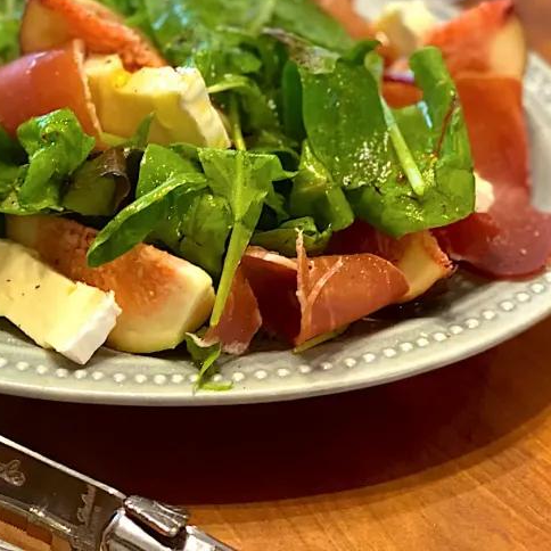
In this image, the depth of the fig slice @ (129,277) is roughly 0.413 metres.
The salad on plate @ (140,141) appears at a camera distance of 0.431 metres.
Of the prosciutto slice @ (507,177) and the white ceramic plate @ (130,377), the lower depth value goes to the white ceramic plate.
The surface at (261,59) lies at roughly 0.461 metres from the camera.
